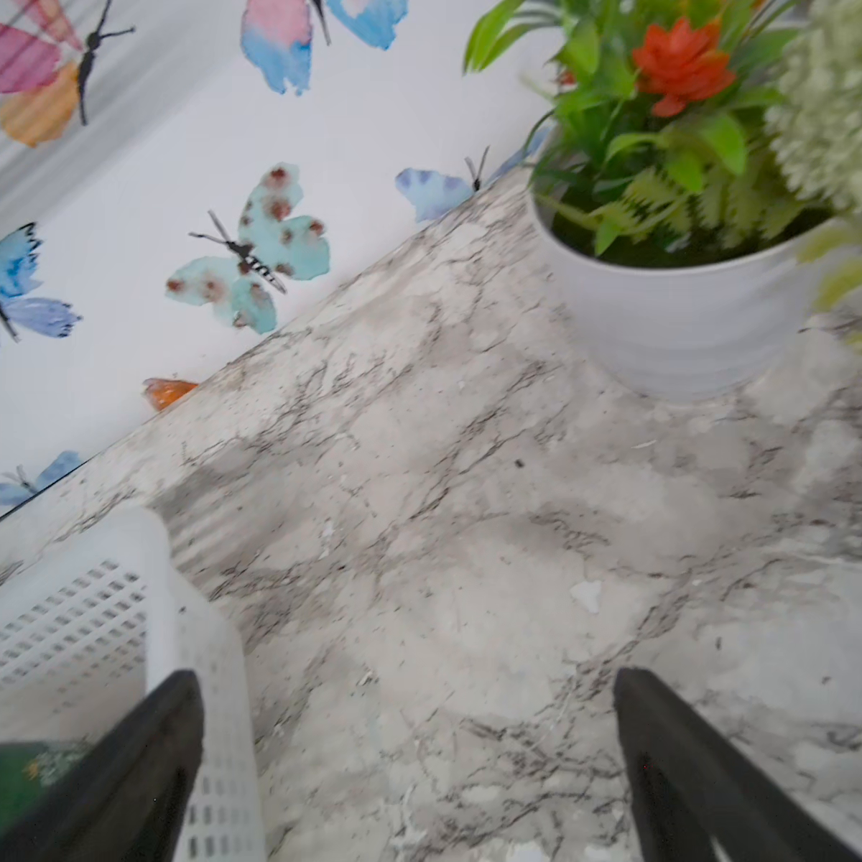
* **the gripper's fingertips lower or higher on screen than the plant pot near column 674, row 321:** Lower
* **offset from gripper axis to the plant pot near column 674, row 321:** Right 10.7cm and up 3.9cm
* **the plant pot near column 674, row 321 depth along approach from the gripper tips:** 12.5cm
